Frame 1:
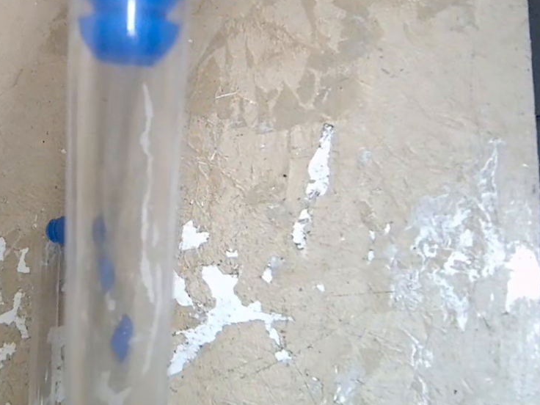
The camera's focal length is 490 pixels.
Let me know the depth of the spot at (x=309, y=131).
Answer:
296 mm
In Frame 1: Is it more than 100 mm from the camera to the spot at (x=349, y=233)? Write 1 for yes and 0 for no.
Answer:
1
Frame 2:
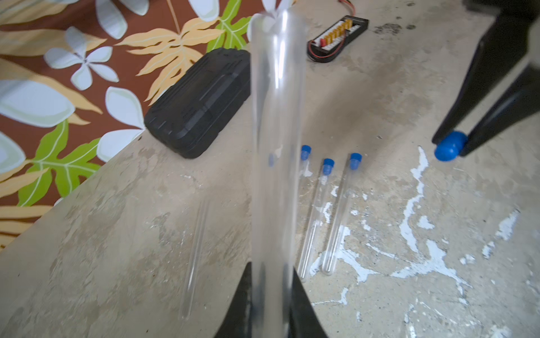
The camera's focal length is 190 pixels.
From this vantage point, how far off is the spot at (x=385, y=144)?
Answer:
292 mm
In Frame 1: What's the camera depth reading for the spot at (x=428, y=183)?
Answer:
279 mm
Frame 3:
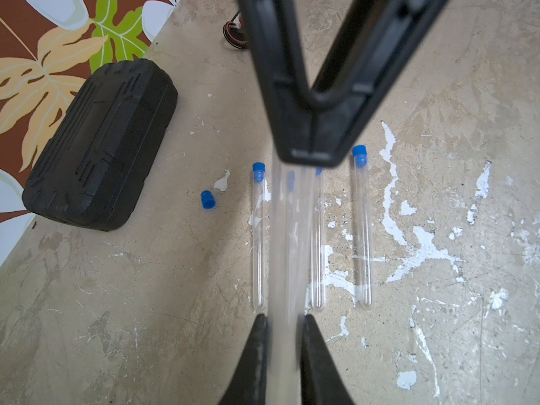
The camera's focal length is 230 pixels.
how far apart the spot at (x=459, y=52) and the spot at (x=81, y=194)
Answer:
497 mm
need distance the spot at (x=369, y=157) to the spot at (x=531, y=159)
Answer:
151 mm
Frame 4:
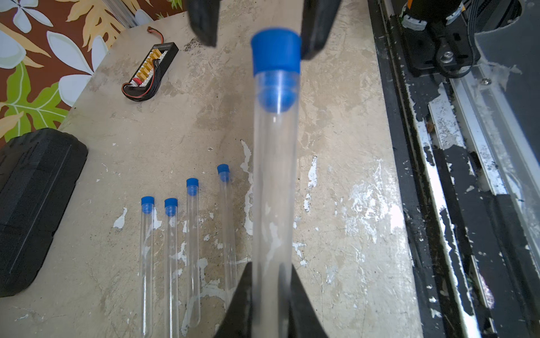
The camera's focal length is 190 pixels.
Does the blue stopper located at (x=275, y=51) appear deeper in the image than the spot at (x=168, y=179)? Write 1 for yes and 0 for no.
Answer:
0
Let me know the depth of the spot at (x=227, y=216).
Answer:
246 mm
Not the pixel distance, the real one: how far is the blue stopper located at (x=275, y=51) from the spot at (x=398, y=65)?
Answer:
310 mm
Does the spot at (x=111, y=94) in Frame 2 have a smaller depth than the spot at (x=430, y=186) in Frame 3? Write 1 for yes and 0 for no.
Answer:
0
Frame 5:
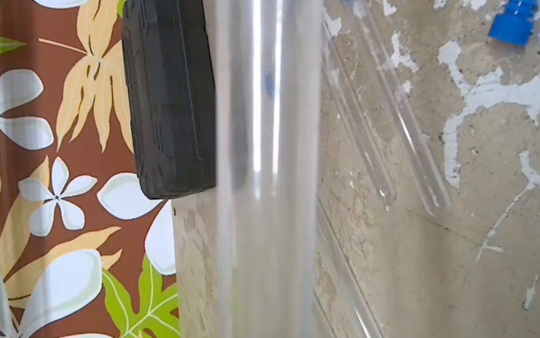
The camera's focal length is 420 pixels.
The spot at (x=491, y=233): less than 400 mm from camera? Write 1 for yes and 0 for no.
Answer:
1
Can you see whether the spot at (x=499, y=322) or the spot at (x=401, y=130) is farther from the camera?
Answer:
The spot at (x=401, y=130)
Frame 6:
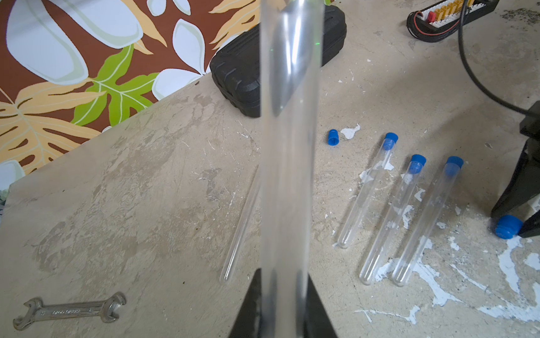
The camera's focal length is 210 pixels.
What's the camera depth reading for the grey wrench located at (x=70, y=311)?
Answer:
283 mm
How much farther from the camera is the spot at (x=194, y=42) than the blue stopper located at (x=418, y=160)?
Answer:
194 mm
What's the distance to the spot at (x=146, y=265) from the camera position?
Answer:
291 mm
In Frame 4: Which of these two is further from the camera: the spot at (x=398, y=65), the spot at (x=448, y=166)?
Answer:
The spot at (x=398, y=65)
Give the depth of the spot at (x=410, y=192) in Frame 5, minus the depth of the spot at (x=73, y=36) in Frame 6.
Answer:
-103 mm
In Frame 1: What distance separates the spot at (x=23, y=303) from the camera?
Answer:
268 mm
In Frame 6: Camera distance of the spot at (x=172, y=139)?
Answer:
400 mm
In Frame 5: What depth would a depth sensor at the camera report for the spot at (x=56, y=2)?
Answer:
571 mm
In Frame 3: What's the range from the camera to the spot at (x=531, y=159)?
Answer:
207 mm
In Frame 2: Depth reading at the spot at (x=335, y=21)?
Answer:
509 mm
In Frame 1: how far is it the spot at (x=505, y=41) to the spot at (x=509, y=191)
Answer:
80 mm
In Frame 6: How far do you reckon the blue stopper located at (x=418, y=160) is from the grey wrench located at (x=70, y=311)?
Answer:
466 mm
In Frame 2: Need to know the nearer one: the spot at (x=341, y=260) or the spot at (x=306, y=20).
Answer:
The spot at (x=341, y=260)
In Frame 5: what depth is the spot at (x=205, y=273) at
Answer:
546 mm
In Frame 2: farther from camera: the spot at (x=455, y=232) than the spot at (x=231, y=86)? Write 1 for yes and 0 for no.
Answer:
0
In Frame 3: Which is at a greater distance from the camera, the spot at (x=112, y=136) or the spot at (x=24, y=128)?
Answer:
The spot at (x=24, y=128)
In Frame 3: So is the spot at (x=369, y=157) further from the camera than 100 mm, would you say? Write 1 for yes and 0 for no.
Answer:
1
